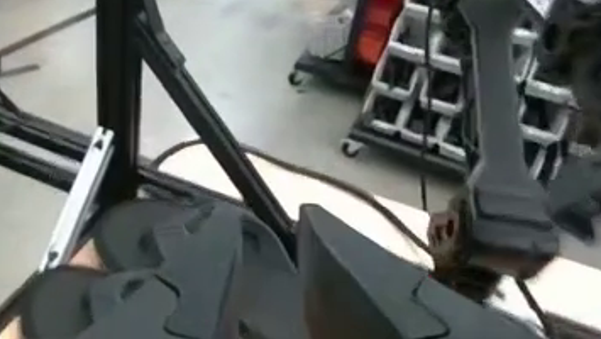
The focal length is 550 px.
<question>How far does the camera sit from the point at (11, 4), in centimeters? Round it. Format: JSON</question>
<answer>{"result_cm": 279}</answer>
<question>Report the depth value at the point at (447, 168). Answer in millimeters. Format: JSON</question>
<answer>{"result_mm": 2140}</answer>
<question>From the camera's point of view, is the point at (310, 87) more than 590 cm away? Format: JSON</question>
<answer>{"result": false}</answer>
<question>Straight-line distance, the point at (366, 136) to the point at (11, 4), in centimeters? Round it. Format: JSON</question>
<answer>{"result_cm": 212}</answer>
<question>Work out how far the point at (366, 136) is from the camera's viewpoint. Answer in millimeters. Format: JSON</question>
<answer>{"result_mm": 2161}</answer>
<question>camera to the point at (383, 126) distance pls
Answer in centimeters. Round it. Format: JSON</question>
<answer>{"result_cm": 217}</answer>
